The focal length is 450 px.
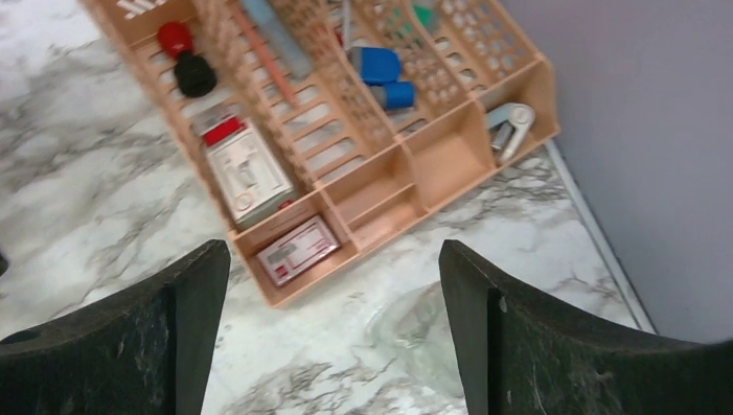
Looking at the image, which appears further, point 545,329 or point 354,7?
point 354,7

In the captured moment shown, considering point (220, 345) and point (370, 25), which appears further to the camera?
point (370, 25)

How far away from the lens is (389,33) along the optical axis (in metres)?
0.473

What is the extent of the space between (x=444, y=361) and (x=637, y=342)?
386 mm

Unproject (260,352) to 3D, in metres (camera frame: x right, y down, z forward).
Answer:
(-0.098, 0.134, 0.419)

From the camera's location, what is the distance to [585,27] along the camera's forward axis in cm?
44.3

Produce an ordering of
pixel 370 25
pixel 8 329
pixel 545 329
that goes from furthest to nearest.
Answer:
pixel 370 25 > pixel 8 329 > pixel 545 329

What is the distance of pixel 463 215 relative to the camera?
1.540 ft

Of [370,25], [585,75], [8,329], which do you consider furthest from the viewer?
[370,25]

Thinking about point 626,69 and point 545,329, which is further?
point 626,69

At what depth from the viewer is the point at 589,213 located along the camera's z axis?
488mm

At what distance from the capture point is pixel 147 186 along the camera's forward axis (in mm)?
446

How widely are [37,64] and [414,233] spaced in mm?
441

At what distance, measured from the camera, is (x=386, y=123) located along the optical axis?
391mm

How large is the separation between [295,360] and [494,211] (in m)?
0.246

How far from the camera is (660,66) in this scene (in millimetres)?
383

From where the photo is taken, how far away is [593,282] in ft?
1.524

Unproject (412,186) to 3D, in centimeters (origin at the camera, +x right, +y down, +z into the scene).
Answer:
(4.1, -1.9, 41.1)

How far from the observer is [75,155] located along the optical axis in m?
0.447

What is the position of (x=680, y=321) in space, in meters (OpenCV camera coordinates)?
(0.314, 0.114, 0.464)

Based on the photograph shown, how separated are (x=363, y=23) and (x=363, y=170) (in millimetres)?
208

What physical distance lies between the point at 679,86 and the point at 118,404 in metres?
0.441

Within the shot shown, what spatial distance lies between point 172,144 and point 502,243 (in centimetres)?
35.3
